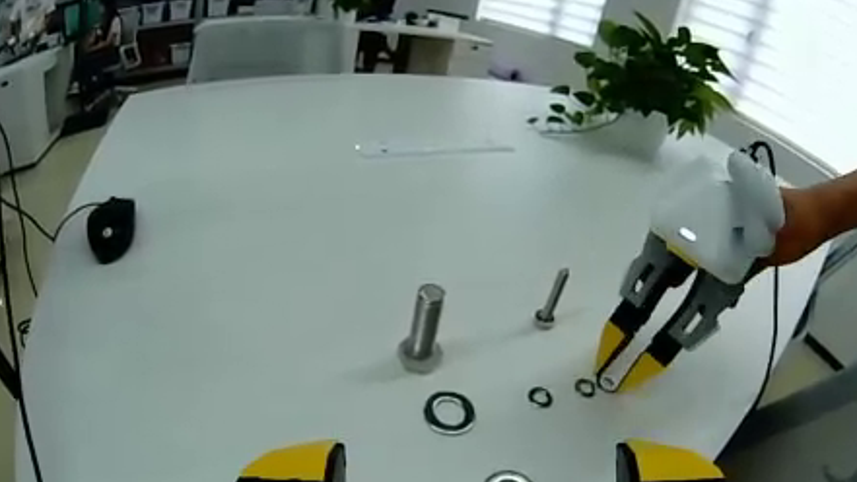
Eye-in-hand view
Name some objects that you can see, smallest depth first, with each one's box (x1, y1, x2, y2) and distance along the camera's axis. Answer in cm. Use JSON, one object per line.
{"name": "large metal bolt", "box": [398, 284, 445, 373], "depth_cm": 29.4}
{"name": "green potted plant", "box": [529, 12, 733, 155], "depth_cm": 86.5}

